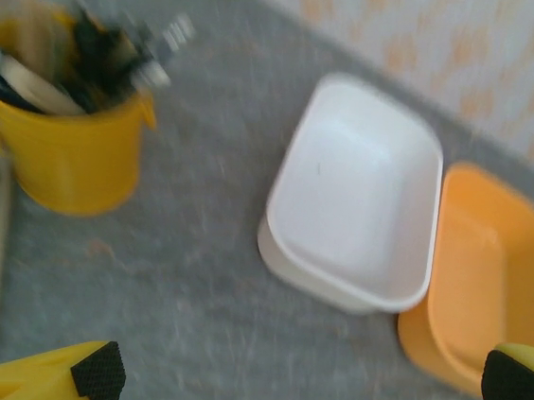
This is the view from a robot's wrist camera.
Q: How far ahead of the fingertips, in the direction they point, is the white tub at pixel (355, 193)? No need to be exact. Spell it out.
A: Thirty-three centimetres.
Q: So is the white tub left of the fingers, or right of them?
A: Right.
